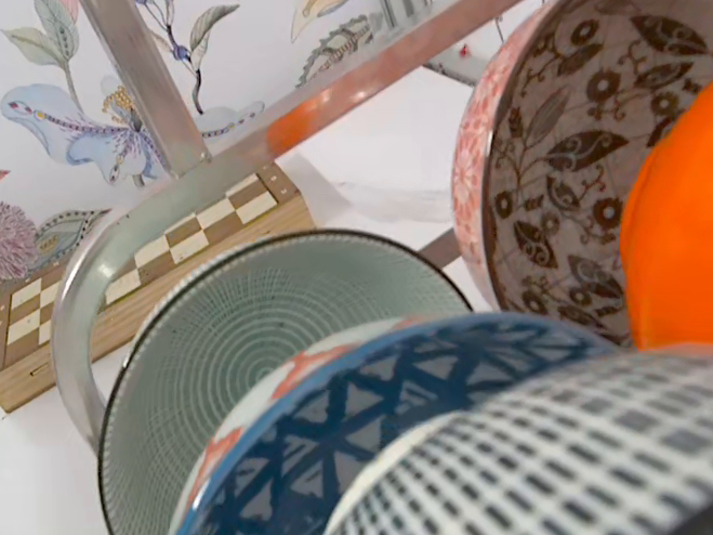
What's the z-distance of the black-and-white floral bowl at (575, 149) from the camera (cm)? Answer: 27.1 centimetres, roughly.
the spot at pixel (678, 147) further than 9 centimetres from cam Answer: Yes.
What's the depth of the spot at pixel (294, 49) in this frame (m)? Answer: 0.711 metres.
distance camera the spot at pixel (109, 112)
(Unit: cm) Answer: Somewhere near 66.8 centimetres.
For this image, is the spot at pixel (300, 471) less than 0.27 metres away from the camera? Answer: Yes.
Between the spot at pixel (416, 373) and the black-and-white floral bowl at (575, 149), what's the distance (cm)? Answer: Roughly 16.6 centimetres.
